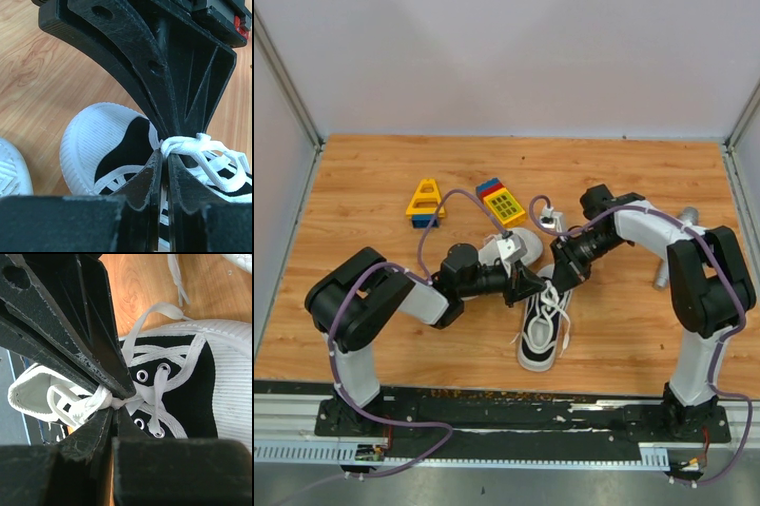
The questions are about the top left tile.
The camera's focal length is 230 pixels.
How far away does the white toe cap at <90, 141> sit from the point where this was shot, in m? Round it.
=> ~0.19 m.
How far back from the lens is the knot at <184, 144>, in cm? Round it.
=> ~13 cm.
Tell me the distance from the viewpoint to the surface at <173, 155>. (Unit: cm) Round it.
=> ~13 cm.
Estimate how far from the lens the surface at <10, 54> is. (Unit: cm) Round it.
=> ~28 cm.
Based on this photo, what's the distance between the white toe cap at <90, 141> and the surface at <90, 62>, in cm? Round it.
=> ~14 cm.
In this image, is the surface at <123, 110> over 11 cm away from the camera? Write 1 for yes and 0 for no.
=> 1
